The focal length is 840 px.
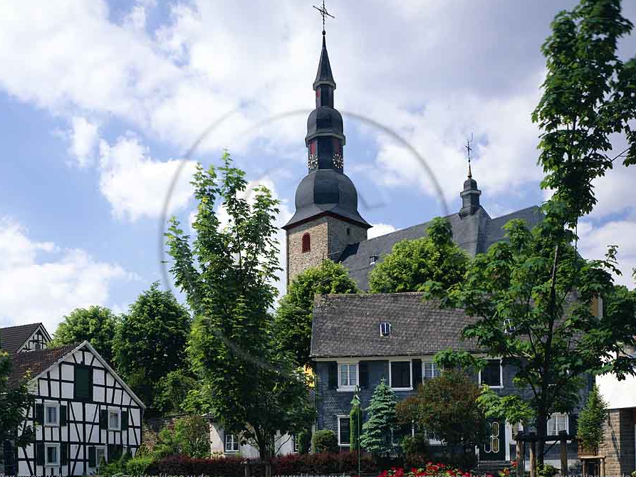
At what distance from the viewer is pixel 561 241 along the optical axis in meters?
15.0

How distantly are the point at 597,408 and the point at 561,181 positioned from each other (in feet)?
56.5

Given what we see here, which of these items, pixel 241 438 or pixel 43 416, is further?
pixel 43 416

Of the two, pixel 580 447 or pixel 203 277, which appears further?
pixel 580 447

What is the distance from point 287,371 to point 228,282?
109 inches

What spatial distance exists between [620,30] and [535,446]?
26.9ft

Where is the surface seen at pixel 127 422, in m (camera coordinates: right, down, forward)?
(-11.24, 10.89, 49.62)

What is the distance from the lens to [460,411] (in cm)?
3540

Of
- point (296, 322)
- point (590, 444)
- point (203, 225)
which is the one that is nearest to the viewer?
point (203, 225)

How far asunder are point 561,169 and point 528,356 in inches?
151

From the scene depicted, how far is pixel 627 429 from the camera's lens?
29.2m

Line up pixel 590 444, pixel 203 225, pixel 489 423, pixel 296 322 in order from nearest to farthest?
pixel 203 225, pixel 590 444, pixel 489 423, pixel 296 322

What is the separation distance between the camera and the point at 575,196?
15.3 meters

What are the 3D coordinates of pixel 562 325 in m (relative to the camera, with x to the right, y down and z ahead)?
(4.71, 1.68, 16.17)

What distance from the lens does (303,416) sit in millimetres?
21720

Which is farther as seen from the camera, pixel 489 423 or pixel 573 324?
pixel 489 423

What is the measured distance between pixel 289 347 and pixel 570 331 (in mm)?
40498

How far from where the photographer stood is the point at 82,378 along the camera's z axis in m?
46.7

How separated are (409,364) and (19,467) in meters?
19.9

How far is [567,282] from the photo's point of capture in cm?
1536

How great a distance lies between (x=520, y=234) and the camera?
15.6 metres

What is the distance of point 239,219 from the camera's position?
21293 millimetres

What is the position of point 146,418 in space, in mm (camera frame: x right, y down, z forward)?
(-12020, 12644, 58770)
